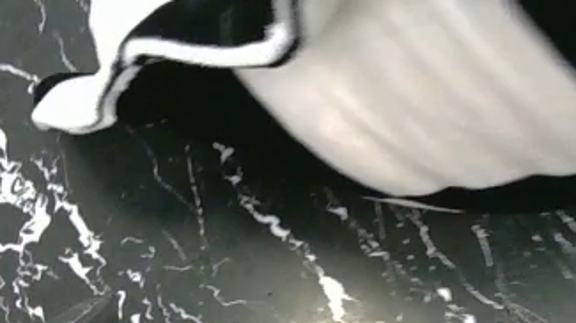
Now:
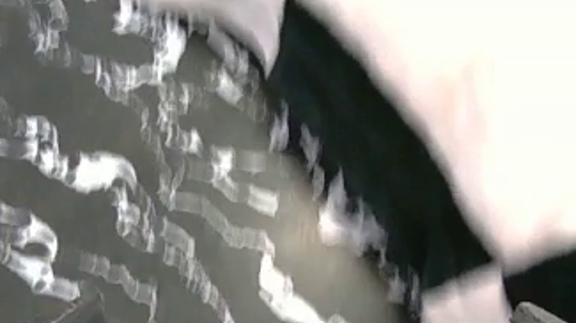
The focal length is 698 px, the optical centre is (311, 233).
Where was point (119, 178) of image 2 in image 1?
out of view
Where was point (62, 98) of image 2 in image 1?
out of view
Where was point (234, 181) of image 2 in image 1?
out of view
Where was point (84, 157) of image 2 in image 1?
out of view
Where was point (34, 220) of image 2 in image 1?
out of view
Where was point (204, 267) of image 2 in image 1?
out of view
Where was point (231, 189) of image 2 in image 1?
out of view
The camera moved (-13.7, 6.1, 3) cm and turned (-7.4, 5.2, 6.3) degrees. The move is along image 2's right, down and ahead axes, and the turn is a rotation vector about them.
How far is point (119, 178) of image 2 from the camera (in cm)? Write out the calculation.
Match in image 1: out of view, so can't triangulate
Depth ~ 37.7 cm
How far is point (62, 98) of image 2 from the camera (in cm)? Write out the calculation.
Match in image 1: out of view, so can't triangulate
Depth ~ 38.1 cm
